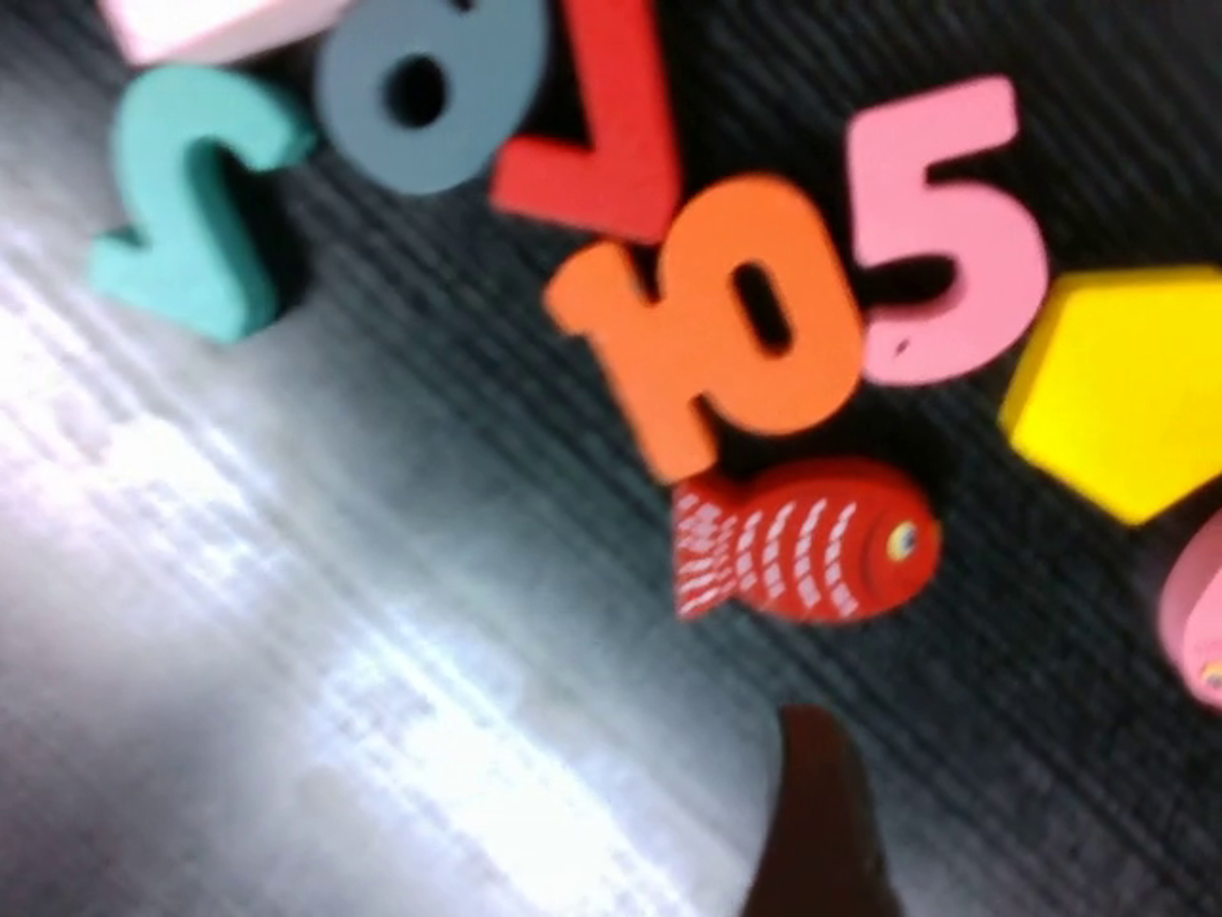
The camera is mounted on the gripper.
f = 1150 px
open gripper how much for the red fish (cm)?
About 2.4 centimeters
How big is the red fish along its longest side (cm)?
About 3.9 centimeters
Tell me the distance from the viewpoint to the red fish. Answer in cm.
About 17.1 centimeters
